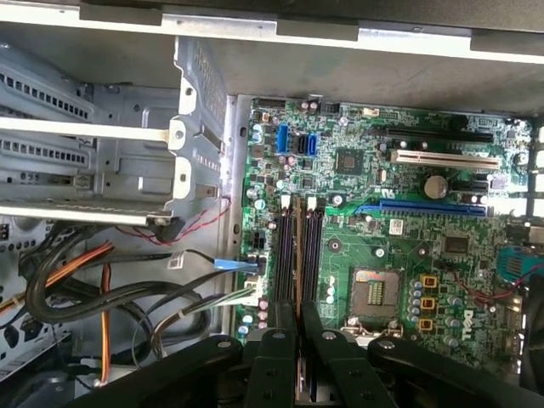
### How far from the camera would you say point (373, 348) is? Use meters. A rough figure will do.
0.11

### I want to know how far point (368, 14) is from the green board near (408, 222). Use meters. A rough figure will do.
0.20

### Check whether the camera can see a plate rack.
nope

